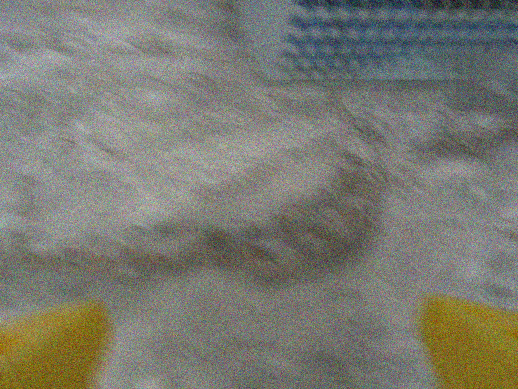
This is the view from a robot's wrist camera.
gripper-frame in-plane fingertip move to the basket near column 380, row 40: 6.9 centimetres right; 7.5 centimetres up
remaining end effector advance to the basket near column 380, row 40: 13.2 centimetres
